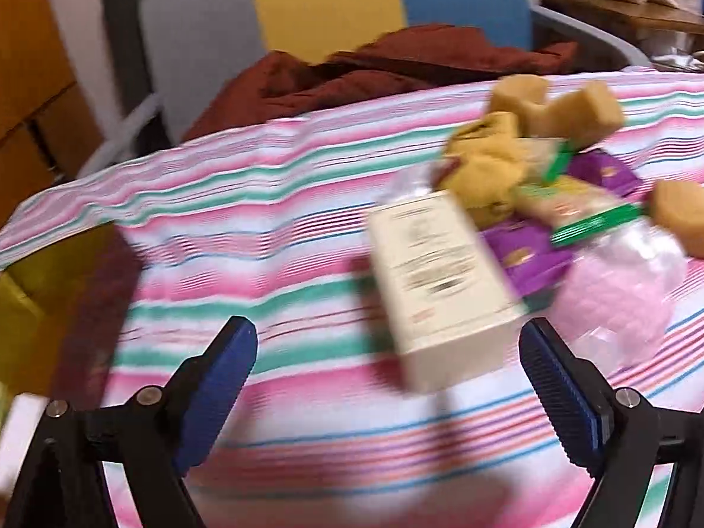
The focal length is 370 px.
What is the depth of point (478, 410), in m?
0.15
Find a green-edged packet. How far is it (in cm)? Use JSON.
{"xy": [578, 212], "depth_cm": 18.9}
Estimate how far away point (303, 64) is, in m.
0.59
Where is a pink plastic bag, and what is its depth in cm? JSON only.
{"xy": [621, 288], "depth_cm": 15.2}
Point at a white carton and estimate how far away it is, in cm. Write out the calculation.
Pixel: (436, 283)
Opposite edges: (384, 305), (502, 271)
Span in pixels = √((502 − 384)² + (305 − 271)²) = 123 px
True span ≈ 5.5 cm
Depth = focal length × true span / span in pixels = 370 × 5.5 / 123 = 16.5 cm
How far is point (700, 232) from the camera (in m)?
0.18
